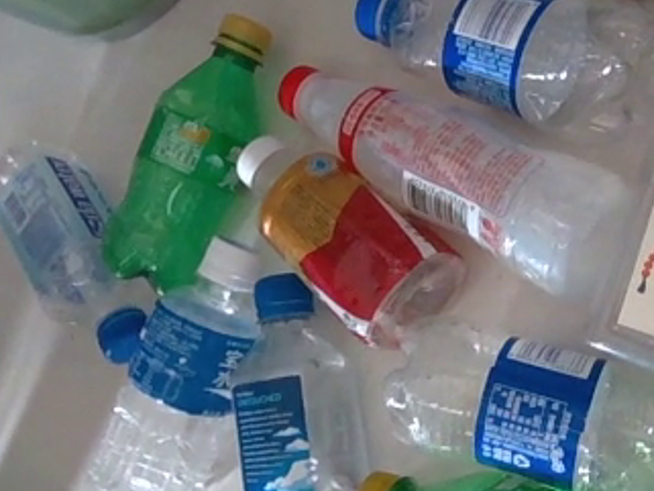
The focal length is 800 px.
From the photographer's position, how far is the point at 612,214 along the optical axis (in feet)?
1.008

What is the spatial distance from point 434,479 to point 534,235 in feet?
0.467

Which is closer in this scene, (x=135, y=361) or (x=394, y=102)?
(x=394, y=102)

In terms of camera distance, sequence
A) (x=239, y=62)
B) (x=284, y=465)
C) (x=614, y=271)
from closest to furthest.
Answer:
1. (x=614, y=271)
2. (x=284, y=465)
3. (x=239, y=62)

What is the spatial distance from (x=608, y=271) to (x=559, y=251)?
20mm

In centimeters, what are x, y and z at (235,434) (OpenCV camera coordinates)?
(-5.0, 10.4, 44.1)

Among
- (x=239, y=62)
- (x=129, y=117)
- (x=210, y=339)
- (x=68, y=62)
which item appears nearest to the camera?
(x=210, y=339)

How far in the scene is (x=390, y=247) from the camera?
0.361 metres

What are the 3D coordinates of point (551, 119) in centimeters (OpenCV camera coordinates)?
(9.7, -5.4, 34.1)

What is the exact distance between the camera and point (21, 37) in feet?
2.058

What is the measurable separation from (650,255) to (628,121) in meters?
0.068

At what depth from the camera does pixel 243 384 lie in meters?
0.395

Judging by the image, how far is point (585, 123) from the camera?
0.335 metres

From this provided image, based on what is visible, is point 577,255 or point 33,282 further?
point 33,282

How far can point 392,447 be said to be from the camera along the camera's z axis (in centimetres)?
40.4

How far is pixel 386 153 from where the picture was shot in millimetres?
372

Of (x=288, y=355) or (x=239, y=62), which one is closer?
(x=288, y=355)

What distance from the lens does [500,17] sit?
0.345m

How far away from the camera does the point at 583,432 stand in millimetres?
301

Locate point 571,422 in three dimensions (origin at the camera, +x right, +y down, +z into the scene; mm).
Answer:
(94, 68, 303)

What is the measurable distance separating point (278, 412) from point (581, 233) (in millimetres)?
166

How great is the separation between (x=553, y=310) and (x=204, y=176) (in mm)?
200

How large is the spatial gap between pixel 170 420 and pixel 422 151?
7.55 inches
